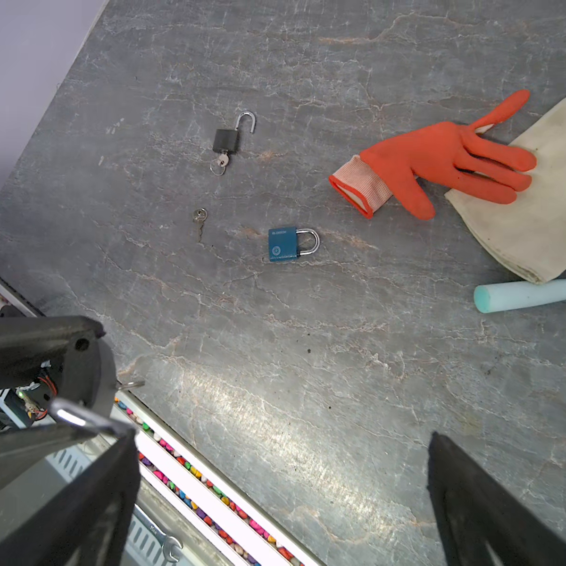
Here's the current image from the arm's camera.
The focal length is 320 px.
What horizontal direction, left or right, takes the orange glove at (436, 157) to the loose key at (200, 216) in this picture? Left.
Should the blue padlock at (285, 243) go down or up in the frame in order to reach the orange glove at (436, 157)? Up.
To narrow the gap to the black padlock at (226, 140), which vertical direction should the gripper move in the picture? Up.
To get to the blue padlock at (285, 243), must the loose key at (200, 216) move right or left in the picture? Right.
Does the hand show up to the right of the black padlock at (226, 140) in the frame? Yes.
